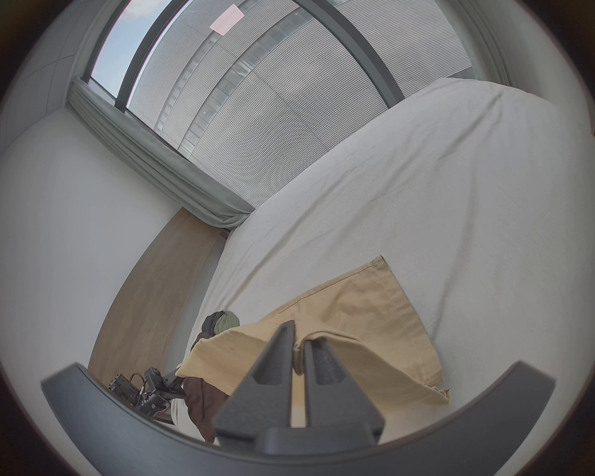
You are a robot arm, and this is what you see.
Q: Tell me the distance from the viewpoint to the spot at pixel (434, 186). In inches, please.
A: 11 inches
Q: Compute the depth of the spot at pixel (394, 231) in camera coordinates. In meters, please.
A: 0.30 meters
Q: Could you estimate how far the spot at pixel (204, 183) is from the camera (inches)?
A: 42 inches
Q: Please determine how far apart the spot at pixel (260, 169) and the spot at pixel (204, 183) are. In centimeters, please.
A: 44 centimeters
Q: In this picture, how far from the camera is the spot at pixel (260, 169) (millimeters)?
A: 1122 millimeters
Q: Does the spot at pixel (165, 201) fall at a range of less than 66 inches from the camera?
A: yes
